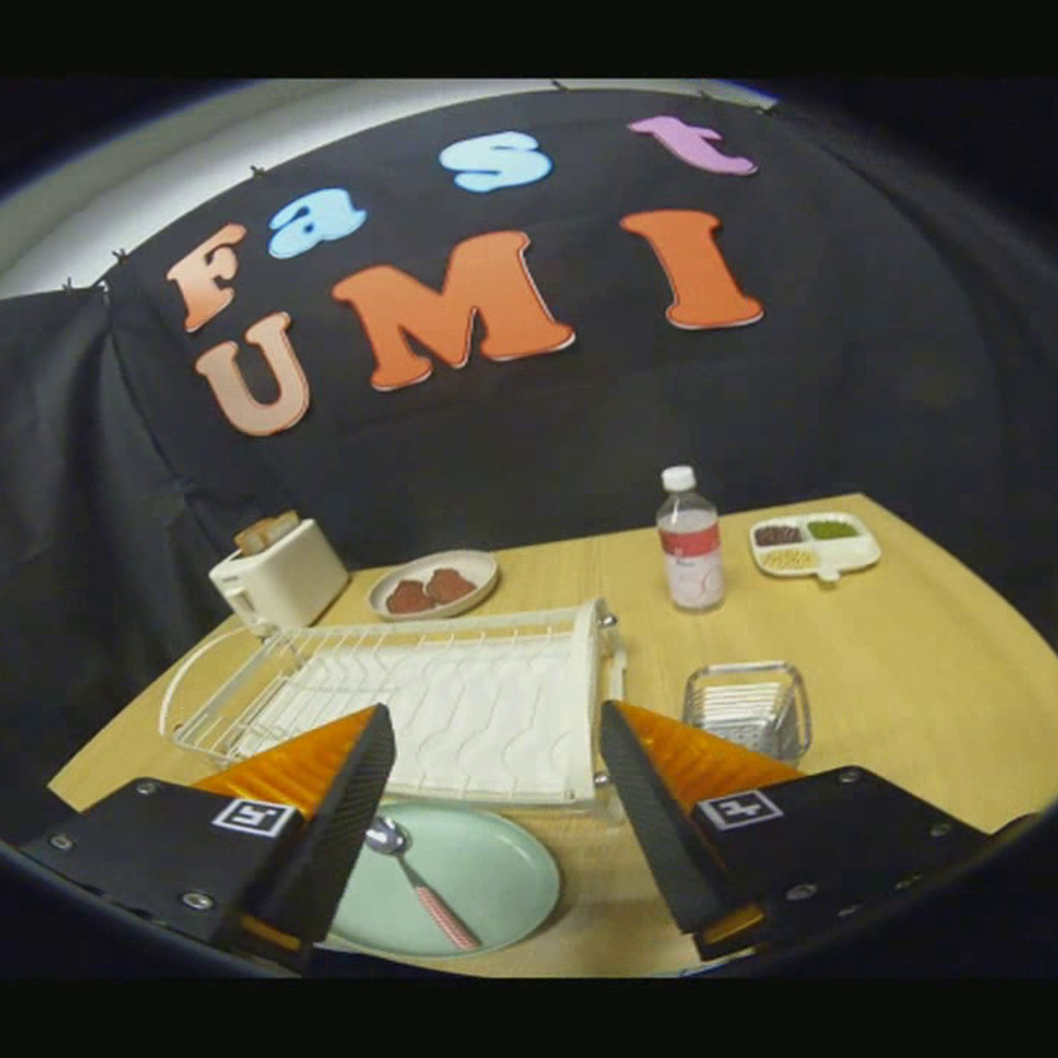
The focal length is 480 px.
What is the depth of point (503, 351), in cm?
71.3
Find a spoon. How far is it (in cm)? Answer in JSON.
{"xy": [390, 839], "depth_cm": 28.8}
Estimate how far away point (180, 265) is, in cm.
72.9
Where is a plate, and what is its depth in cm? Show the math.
Pixel: (475, 563)
Edges: (368, 600), (499, 573)
Size in the image = √((499 − 368)² + (600 − 573)²) = 134 px
Actual size ≈ 20.0 cm
Distance from the camera = focal length × actual size ÷ size in the image = 480 × 20.0 ÷ 134 = 71.6 cm
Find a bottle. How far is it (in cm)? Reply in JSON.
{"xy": [684, 519], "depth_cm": 41.6}
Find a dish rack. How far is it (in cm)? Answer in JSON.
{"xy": [488, 685], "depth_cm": 44.5}
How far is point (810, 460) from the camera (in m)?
0.636
